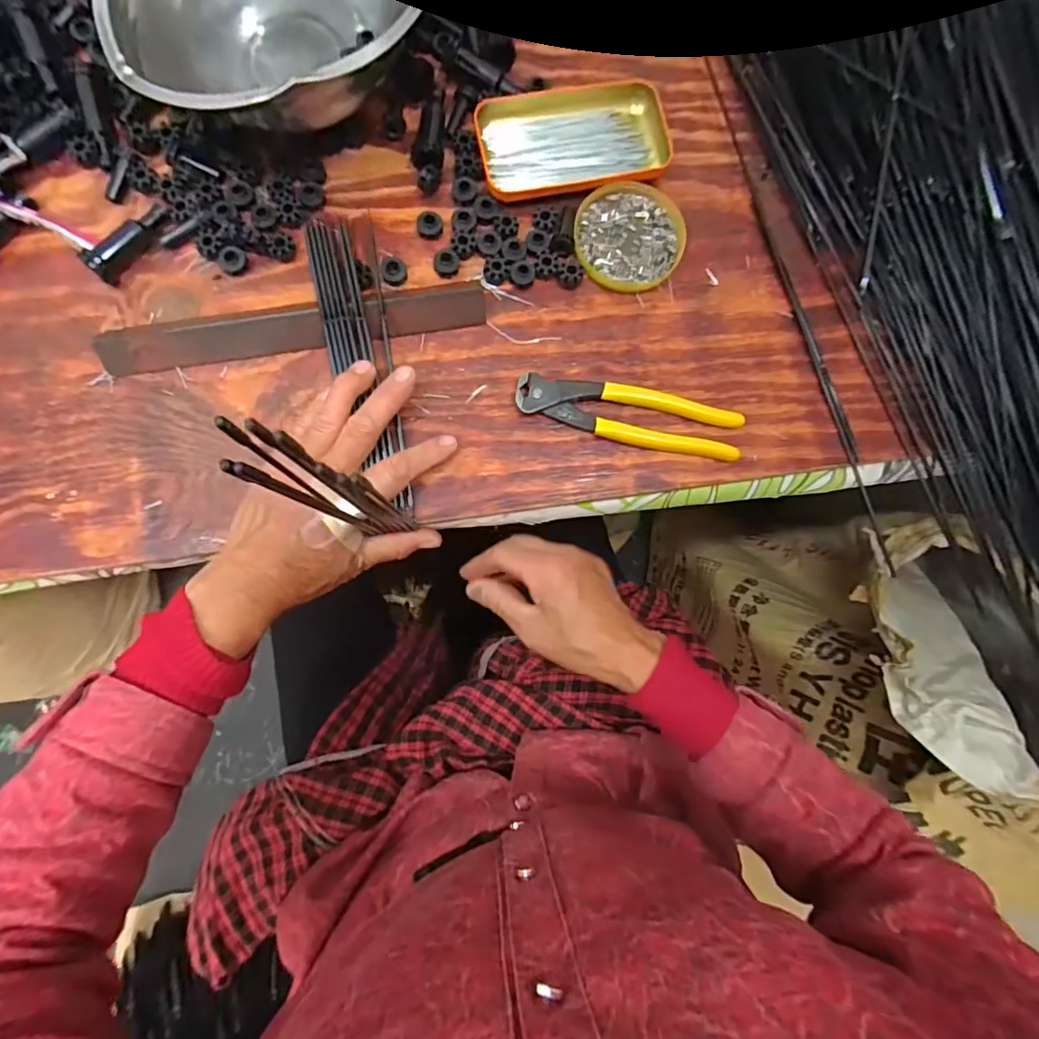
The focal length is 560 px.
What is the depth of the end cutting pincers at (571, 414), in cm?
40.2
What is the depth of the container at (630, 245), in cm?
42.3
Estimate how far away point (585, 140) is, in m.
0.416
